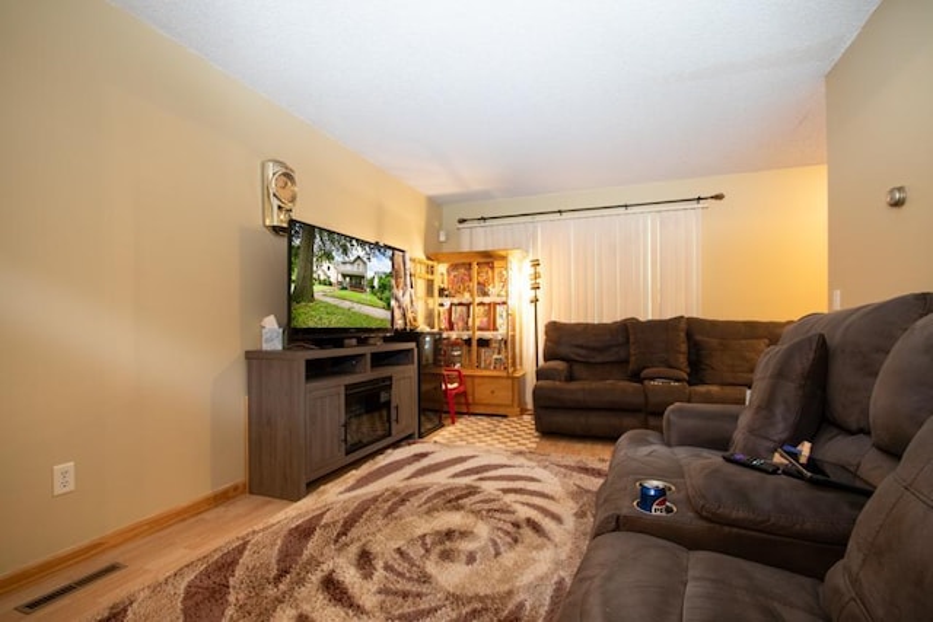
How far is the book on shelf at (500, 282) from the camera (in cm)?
457.0
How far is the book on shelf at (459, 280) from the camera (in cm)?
472.7
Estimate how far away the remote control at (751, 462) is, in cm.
107.7
